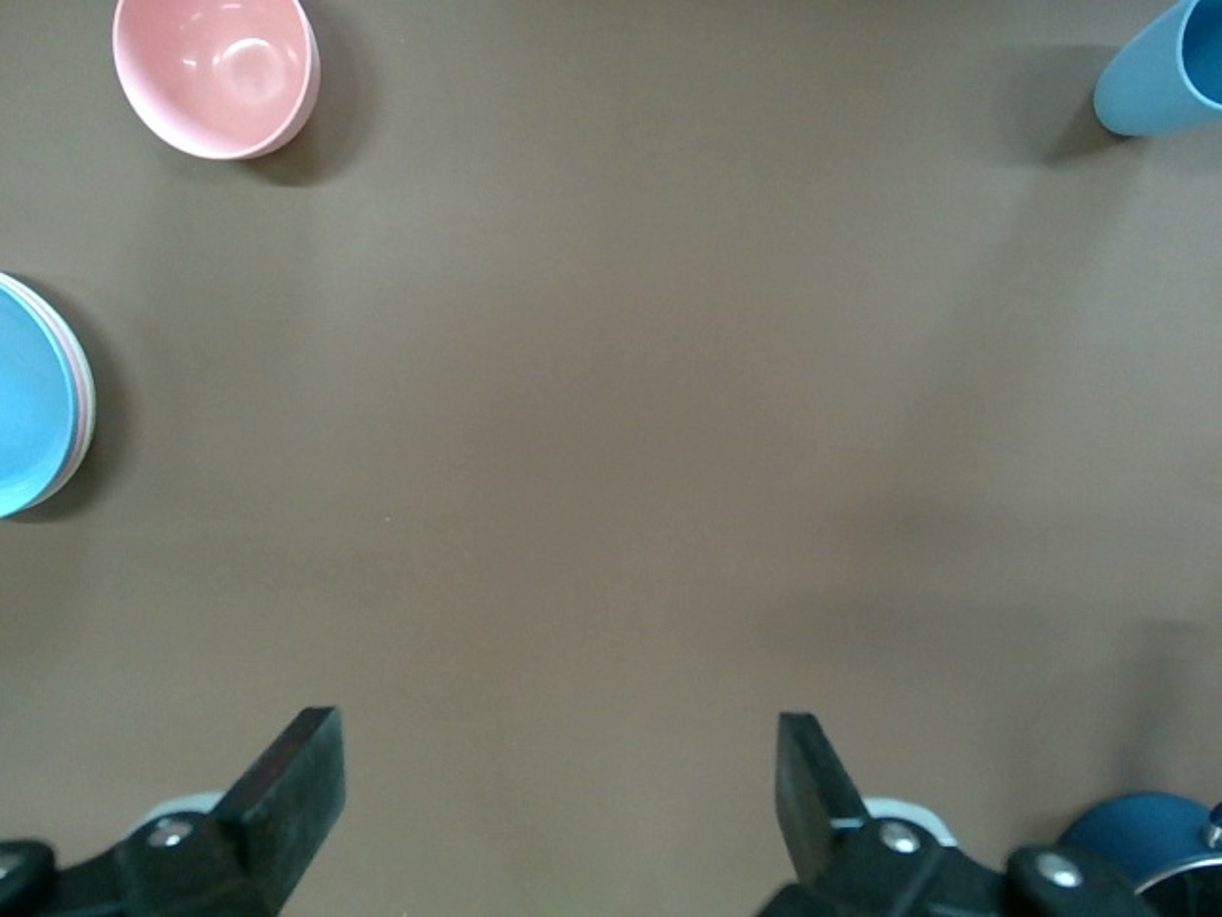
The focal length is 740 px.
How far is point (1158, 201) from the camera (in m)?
0.524
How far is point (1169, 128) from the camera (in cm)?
47.5
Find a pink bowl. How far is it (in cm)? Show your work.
Location: (218, 75)
Edge pixels: (119, 79), (317, 79)
Size in pixels = 317 − 119 = 198 px
Actual size ≈ 13.7 cm
Depth = focal length × actual size / size in pixels = 740 × 13.7 / 198 = 51.2 cm
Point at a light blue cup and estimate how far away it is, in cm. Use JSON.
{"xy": [1159, 86], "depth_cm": 44.8}
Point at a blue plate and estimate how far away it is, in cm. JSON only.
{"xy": [41, 402], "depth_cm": 57.7}
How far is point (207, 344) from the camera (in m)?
0.581
